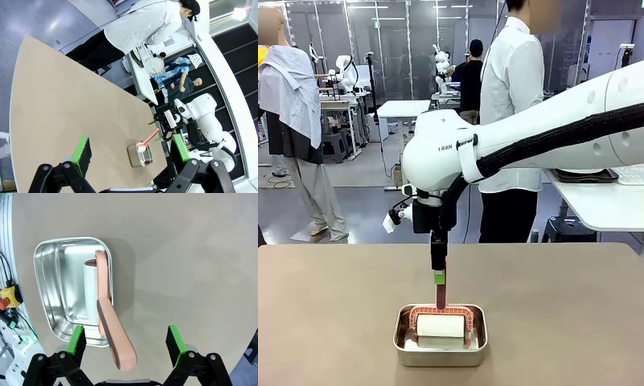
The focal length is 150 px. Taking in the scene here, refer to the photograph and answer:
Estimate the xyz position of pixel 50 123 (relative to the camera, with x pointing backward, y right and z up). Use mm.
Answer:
(-353, -210, -67)

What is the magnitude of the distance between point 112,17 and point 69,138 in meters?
3.871

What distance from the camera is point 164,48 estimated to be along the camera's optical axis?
3.614m

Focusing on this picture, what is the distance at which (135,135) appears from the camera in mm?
831

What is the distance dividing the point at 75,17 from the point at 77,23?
17.7 centimetres

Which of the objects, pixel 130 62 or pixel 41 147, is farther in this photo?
pixel 130 62

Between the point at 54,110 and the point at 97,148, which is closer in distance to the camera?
the point at 54,110

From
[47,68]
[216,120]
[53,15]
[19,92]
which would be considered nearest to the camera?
[19,92]

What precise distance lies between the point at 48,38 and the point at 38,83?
1.643 m

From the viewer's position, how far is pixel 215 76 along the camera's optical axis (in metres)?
2.871

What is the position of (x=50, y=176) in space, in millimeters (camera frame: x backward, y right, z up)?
(-83, -56, -55)

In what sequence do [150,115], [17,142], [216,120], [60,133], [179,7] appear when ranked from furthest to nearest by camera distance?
[150,115]
[179,7]
[216,120]
[60,133]
[17,142]

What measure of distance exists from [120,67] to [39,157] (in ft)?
11.453

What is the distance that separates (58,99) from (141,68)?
57.53 inches

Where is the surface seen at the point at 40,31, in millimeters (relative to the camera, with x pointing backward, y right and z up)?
(-1480, -1121, 853)

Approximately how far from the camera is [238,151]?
230.6 centimetres

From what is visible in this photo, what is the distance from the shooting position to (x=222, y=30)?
2779 mm

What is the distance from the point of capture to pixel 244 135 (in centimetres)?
227.5

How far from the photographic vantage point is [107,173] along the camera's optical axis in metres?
0.473

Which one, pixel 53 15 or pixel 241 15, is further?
pixel 241 15

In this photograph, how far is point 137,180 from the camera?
628 mm

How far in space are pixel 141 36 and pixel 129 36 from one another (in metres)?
0.099

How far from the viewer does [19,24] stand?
1175mm
